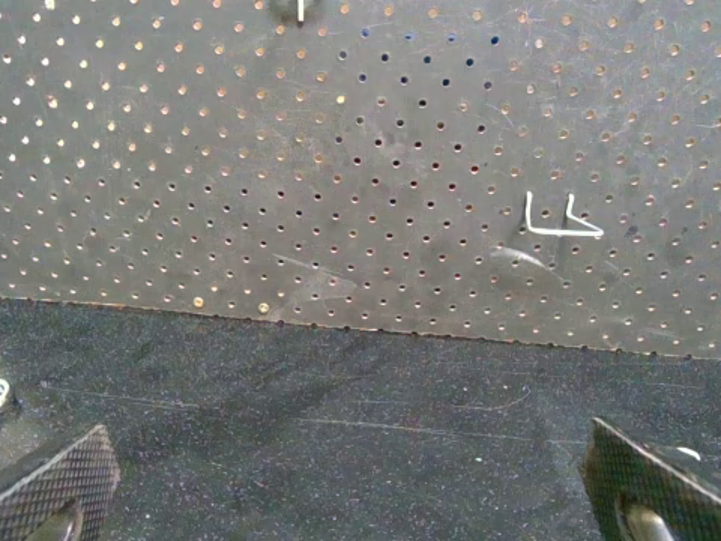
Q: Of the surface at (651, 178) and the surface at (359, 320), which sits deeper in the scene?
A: the surface at (359, 320)
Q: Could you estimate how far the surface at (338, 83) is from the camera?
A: roughly 305 millimetres
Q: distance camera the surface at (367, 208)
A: roughly 339 millimetres
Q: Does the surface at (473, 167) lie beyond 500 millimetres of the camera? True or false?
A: false
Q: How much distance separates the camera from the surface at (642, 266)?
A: roughly 348 millimetres
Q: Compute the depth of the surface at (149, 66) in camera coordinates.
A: roughly 305 millimetres
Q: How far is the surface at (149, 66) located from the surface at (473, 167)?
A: roughly 220 millimetres
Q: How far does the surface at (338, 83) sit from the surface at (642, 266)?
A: roughly 243 millimetres
